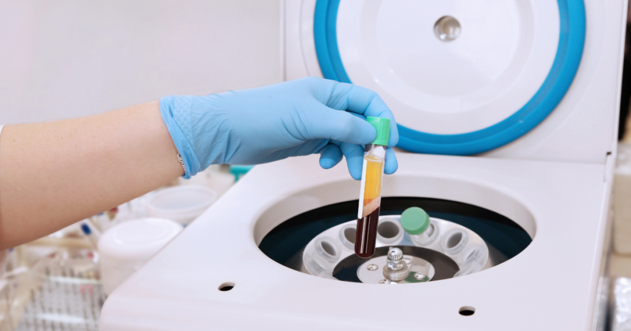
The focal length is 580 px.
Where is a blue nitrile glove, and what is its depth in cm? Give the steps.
Pixel: (277, 124)
Endpoints: (167, 128), (394, 122)
Apparent size = √((394 − 167)² + (128 − 122)²) = 227 px
True size ≈ 16.6 cm
Distance = focal length × true size / apparent size = 580 × 16.6 / 227 = 42.4 cm
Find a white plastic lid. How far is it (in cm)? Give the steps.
Pixel: (136, 240)
Endpoints: (99, 253), (181, 226)
Apparent size = √((181 − 99)² + (253 − 226)²) = 86 px
True size ≈ 8.4 cm
Distance = focal length × true size / apparent size = 580 × 8.4 / 86 = 56.7 cm
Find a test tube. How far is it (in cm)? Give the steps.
Pixel: (371, 188)
Endpoints: (362, 256), (379, 118)
Apparent size = √((379 − 362)² + (256 − 118)²) = 139 px
True size ≈ 9.5 cm
Distance = focal length × true size / apparent size = 580 × 9.5 / 139 = 39.6 cm
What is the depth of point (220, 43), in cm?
62.1
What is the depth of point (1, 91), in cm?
59.7
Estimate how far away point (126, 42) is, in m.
0.617
